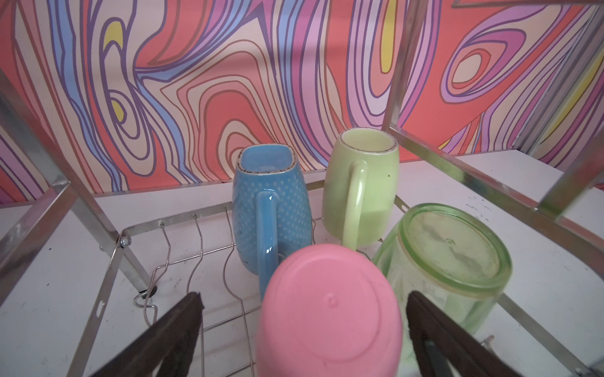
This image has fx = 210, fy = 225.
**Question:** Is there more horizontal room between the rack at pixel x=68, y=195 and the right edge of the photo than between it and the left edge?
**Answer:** yes

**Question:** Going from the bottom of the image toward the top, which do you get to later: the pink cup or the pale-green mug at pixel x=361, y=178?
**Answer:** the pale-green mug

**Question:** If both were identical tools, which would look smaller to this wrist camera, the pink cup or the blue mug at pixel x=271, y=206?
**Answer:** the blue mug

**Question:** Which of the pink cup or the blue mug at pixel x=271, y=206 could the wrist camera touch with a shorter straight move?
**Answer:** the pink cup

